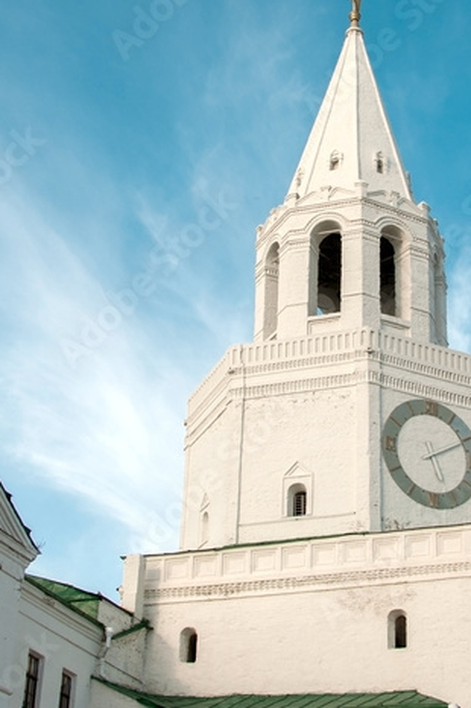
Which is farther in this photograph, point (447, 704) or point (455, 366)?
point (455, 366)

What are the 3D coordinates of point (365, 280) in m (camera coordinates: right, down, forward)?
(4.42, -2.50, 45.75)

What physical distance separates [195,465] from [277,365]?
4751mm

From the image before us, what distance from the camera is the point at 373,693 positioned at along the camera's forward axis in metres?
37.3

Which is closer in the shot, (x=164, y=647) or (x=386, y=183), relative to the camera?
(x=164, y=647)

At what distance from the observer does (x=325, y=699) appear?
122ft

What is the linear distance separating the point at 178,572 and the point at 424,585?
7931 mm

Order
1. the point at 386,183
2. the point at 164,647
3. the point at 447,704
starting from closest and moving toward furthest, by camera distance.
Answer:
the point at 447,704, the point at 164,647, the point at 386,183

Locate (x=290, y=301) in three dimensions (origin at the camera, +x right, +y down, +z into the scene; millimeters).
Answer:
(1914, -1801, 46400)

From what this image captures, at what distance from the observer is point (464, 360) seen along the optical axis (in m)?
45.0

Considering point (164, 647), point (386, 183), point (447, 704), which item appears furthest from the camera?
point (386, 183)

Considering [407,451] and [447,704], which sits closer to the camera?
[447,704]

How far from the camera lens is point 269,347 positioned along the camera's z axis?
44.8 m

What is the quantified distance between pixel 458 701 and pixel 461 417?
10.4 metres

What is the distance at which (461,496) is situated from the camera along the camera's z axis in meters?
42.6

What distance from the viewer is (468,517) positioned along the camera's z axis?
42.5m

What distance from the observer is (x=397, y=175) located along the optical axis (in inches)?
1948

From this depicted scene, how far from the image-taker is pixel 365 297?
4535 cm

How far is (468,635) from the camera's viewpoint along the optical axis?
3736 cm

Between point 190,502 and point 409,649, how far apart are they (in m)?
10.5

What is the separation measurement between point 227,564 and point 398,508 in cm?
553

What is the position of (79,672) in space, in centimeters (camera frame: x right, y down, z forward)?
(-434, 888, 3845)

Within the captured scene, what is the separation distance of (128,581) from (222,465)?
4.91 metres
